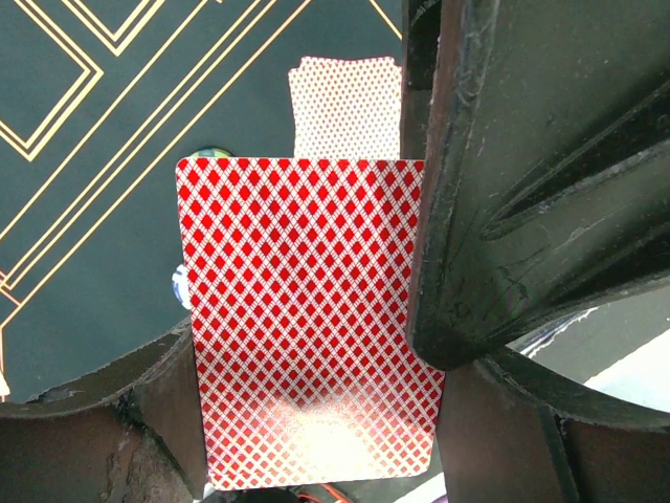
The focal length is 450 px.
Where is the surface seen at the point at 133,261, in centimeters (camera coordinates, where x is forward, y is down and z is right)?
(31.2, 0.7, -14.0)

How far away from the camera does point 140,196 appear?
0.970 ft

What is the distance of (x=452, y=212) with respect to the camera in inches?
2.81

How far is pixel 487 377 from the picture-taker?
91 millimetres

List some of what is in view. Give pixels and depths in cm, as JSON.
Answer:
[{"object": "dark green mat", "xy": [38, 210], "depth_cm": 29.9}, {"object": "red-backed card", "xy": [305, 314], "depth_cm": 10.5}]

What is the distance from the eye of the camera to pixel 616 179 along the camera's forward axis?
6.6 centimetres

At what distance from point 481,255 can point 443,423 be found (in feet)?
0.208

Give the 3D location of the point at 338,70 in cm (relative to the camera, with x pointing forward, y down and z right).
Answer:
(26.8, -10.7, 0.2)

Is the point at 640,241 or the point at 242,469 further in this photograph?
the point at 242,469

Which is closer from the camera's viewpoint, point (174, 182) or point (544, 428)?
point (544, 428)

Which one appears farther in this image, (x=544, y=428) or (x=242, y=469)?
(x=242, y=469)

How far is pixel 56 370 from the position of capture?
0.344 metres

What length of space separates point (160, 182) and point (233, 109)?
68 millimetres

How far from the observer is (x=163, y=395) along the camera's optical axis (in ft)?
0.271

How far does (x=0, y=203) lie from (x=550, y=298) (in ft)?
1.124

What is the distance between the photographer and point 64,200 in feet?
0.974

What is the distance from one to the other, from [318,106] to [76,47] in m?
0.147

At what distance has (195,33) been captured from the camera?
0.262m
